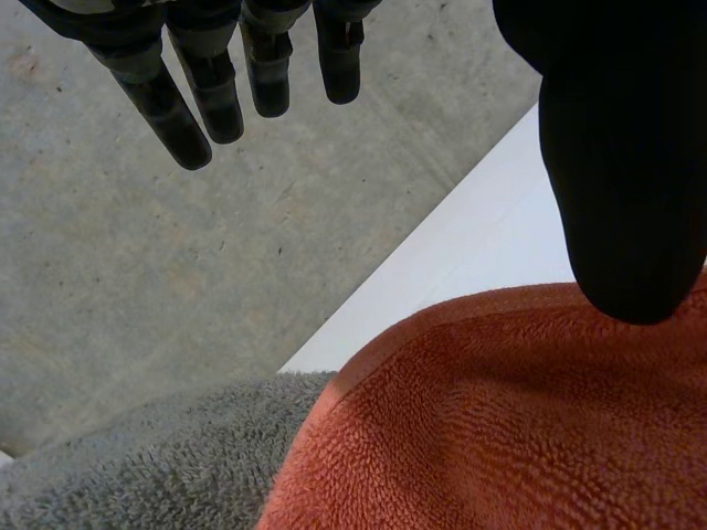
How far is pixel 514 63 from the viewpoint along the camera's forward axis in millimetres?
545
